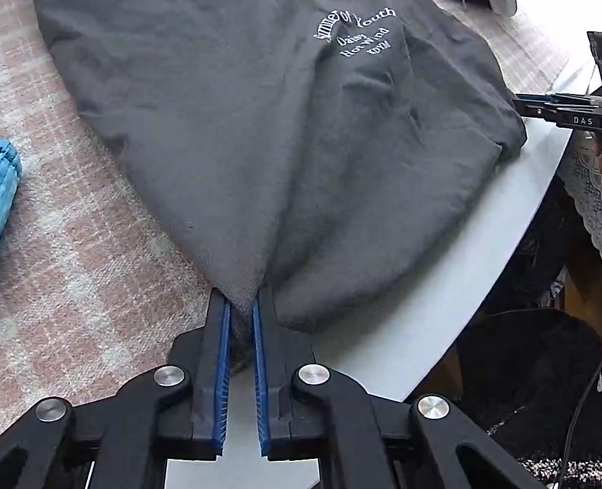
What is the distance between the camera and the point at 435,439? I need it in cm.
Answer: About 7.1 cm from the camera.
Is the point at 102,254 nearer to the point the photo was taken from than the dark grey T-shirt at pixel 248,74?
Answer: yes
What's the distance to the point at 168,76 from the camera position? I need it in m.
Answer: Depth: 0.207 m.
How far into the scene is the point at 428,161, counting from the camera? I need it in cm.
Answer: The depth is 27.5 cm.
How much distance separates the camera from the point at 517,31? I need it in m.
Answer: I'd estimate 0.551 m.
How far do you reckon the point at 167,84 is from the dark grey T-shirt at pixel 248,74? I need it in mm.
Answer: approx 54 mm
